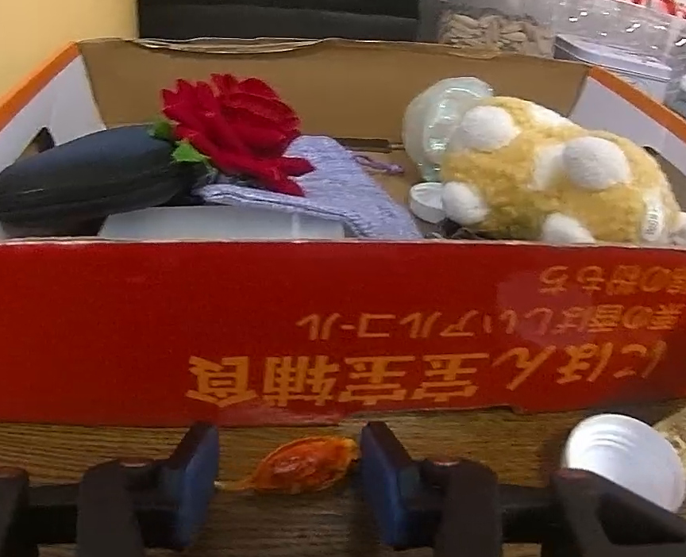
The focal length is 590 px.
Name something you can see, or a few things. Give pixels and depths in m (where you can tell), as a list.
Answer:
- yellow plush toy (550, 174): 0.205 m
- purple knit pouch (344, 193)
- orange wrapped candy (304, 465): 0.154 m
- white bulb (630, 459): 0.158 m
- red cardboard box (105, 332): 0.145 m
- dark case (82, 186): 0.182 m

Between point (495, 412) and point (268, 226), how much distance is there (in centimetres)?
9.7

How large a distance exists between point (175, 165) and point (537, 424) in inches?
5.76

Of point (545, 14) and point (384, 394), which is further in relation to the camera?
point (545, 14)

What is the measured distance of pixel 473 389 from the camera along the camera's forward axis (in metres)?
0.177

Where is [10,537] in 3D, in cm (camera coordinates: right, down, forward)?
(-4.8, 3.8, 7.1)

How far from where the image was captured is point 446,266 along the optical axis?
0.145 m

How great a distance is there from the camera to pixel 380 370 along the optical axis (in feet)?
0.546

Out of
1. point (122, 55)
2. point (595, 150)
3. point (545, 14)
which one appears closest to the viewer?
point (595, 150)

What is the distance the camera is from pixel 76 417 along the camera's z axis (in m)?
0.166

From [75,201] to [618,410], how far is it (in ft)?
0.665

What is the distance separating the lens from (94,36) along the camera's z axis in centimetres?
34.9

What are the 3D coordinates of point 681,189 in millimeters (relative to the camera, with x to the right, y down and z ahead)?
(176, -46, 270)

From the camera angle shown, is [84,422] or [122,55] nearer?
[84,422]

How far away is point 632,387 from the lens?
191mm

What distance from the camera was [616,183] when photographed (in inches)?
7.36

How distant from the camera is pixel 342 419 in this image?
0.179 metres

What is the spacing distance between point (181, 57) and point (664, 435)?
30.7cm
